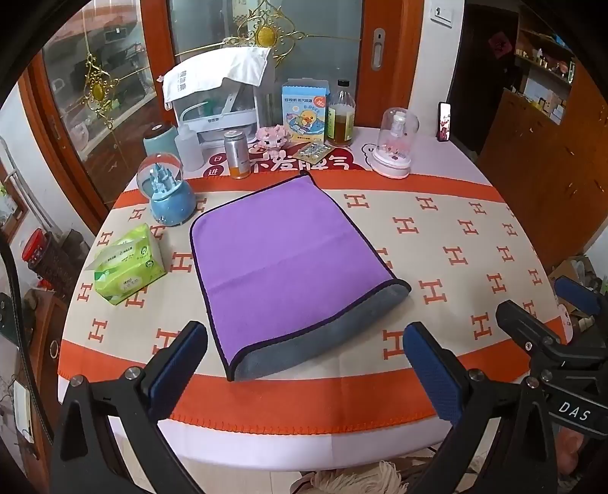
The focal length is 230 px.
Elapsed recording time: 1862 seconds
How do the green tissue pack at [127, 264] and the spot at [233, 78] compare, which is closer to the camera? the green tissue pack at [127, 264]
quick q: the purple towel at [283, 258] under 30 inches from the cam? True or false? true
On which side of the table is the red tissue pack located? The tissue pack on the left side of the table is green, not red.
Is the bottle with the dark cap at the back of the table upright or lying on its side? Upright.
Determine whether the spot at [115, 263] is positioned farther from the camera than the blue snow globe at [167, 190]. True or false? false
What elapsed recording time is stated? The stated elapsed recording time is 1862 seconds.
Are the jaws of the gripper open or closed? The gripper is open, with its jaws spread wide apart.
Please give distance of the green tissue pack at [127, 264] from the blue snow globe at [167, 190]. about 6.5 inches
